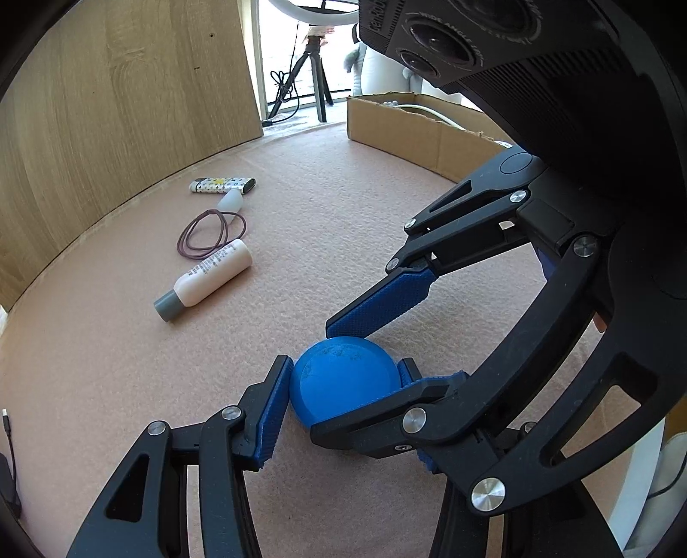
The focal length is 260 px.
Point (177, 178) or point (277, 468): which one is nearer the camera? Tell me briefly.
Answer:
Point (277, 468) is the nearer one.
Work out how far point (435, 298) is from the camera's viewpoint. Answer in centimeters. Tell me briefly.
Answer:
It's roughly 15.4 cm from the lens.
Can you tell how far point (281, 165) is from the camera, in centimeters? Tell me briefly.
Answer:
Maybe 28.3 cm.
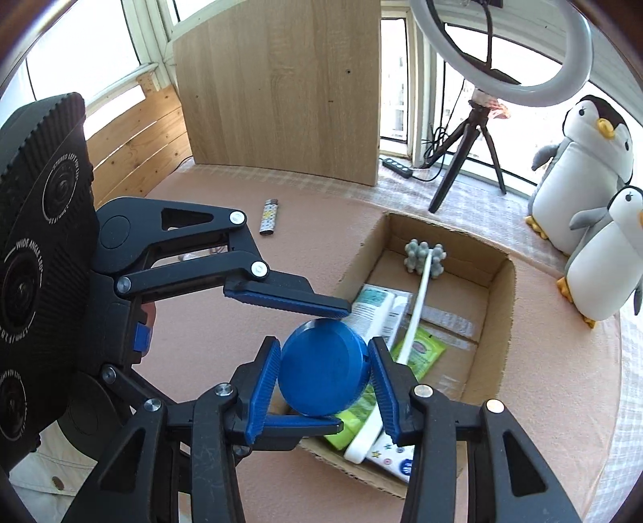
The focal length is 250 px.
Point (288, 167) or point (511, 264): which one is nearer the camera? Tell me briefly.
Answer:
Point (511, 264) is the nearer one.
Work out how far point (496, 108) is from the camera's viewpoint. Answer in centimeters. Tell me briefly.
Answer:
It's roughly 20.4 cm from the lens.
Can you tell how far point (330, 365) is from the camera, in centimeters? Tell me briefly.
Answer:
Maybe 10.8 cm.
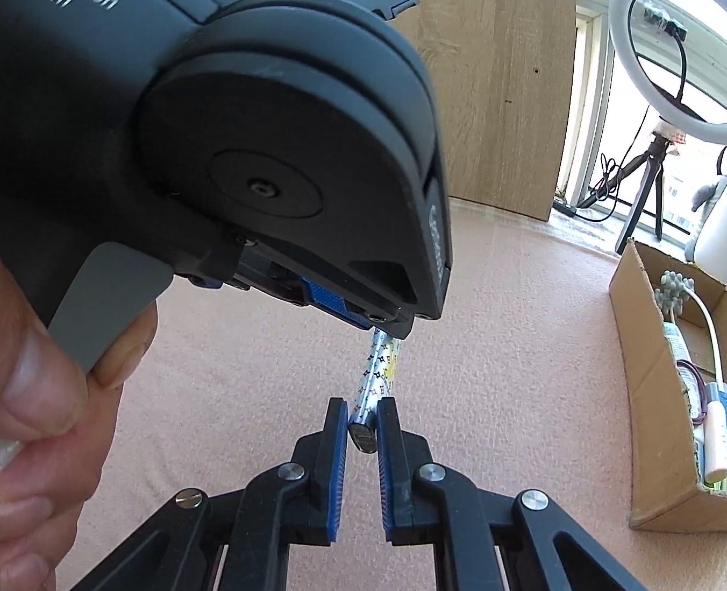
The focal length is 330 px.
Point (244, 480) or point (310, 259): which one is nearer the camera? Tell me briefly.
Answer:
Point (310, 259) is the nearer one.
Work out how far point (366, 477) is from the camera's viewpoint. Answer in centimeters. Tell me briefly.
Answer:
It's roughly 14.6 cm from the lens.
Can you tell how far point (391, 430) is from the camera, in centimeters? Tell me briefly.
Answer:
Maybe 9.3 cm.
